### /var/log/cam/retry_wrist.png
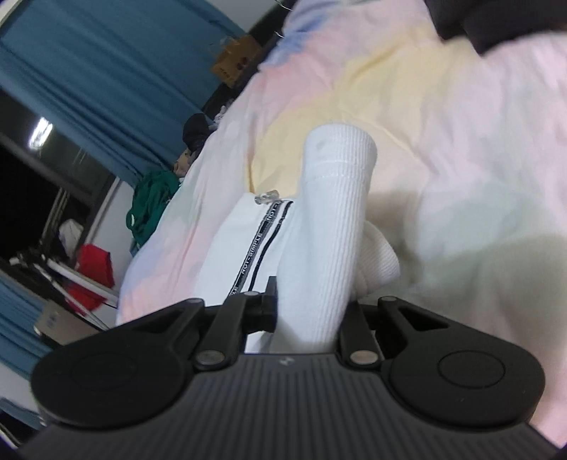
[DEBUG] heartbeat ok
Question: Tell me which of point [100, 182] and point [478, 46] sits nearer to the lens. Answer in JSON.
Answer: {"answer": "point [478, 46]"}

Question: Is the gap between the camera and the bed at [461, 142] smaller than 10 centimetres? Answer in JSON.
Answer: {"answer": false}

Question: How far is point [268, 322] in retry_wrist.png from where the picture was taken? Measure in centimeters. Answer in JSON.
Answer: {"answer_cm": 8.7}

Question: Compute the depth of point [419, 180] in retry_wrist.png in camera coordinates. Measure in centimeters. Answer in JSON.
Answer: {"answer_cm": 17.5}

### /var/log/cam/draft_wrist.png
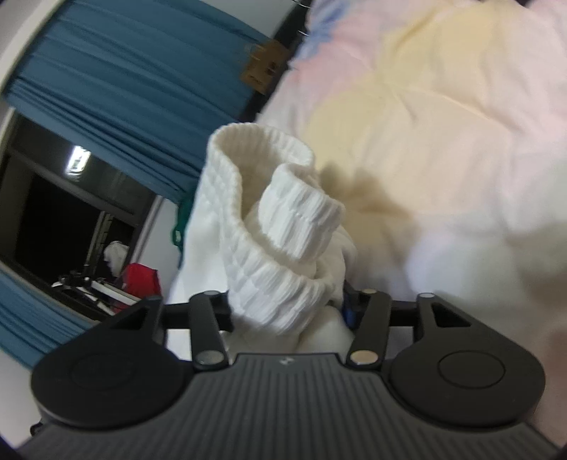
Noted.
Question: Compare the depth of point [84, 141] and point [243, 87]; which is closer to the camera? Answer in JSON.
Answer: {"answer": "point [84, 141]"}

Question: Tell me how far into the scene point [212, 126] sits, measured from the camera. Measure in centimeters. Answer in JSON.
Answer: {"answer_cm": 167.2}

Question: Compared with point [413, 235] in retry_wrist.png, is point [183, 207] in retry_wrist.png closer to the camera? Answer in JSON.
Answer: {"answer": false}

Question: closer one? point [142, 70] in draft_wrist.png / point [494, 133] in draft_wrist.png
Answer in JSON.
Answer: {"answer": "point [494, 133] in draft_wrist.png"}

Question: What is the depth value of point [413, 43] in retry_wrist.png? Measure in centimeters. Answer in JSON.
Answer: {"answer_cm": 24.7}

